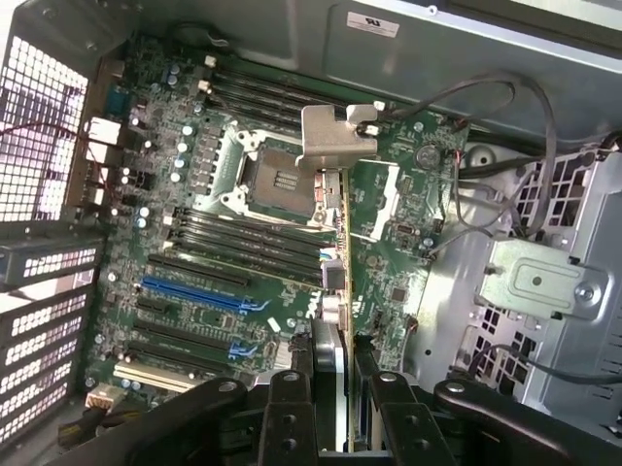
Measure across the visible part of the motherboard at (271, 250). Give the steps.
True span ≈ 29.0 cm
Edge pixels: (102, 207), (422, 290)
Apparent span = √((422 − 102)² + (290 − 207)²) = 331 px
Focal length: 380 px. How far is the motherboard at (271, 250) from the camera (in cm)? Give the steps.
Depth = focal length × true span ÷ apparent span = 380 × 29.0 ÷ 331 = 33.3 cm
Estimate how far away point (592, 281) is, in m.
0.261
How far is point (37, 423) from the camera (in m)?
0.301
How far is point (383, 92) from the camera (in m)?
0.319
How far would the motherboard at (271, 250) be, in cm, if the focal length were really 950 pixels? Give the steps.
Depth = focal length × true span ÷ apparent span = 950 × 29.0 ÷ 331 = 83.2 cm
